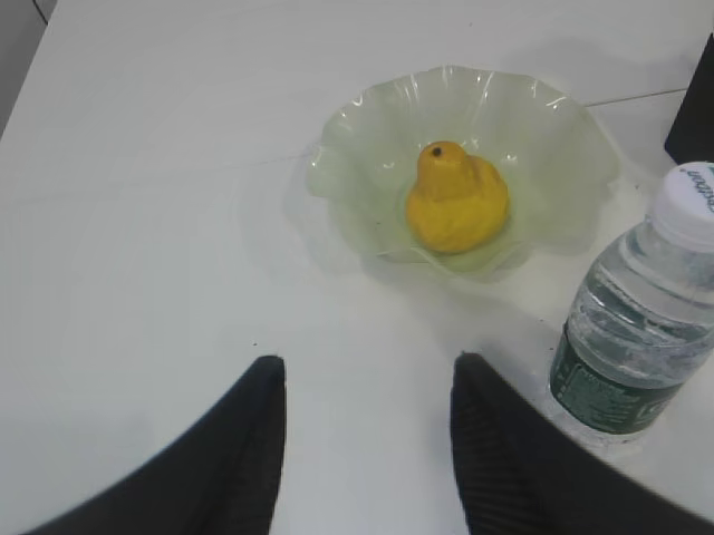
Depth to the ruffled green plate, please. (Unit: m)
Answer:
0.449 m
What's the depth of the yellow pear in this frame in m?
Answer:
0.368 m
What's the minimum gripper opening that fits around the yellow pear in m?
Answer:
0.069 m
